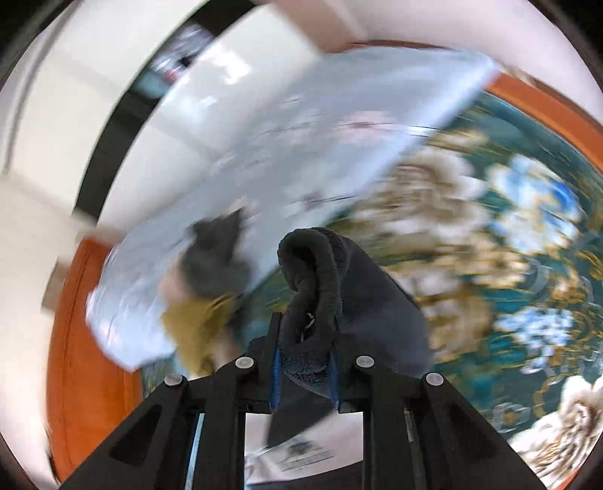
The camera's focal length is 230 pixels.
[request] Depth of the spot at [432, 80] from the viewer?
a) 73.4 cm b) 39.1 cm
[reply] b
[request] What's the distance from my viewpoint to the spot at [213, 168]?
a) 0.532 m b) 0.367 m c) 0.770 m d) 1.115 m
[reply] d
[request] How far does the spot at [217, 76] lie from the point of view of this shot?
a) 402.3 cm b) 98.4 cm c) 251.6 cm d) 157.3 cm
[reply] b
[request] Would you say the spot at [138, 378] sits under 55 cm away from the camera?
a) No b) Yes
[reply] a
